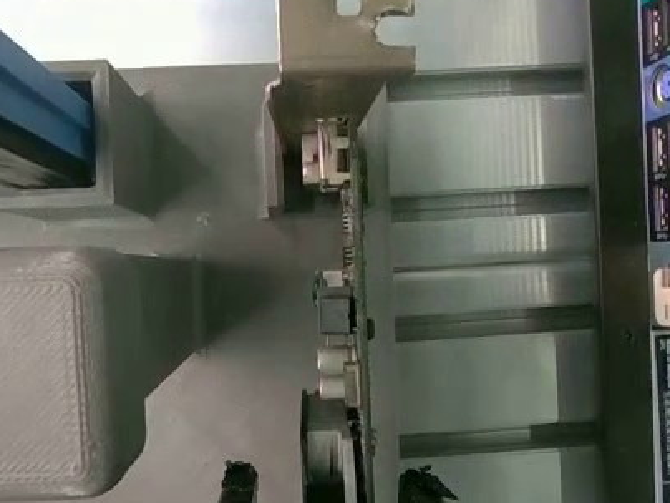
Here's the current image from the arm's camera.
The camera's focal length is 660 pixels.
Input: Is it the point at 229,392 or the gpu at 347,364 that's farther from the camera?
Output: the point at 229,392
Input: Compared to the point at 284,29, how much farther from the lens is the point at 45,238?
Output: 11.3 centimetres
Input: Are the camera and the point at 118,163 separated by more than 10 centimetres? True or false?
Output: true
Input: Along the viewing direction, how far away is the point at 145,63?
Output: 21.4 centimetres
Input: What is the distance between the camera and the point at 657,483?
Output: 20.8 centimetres
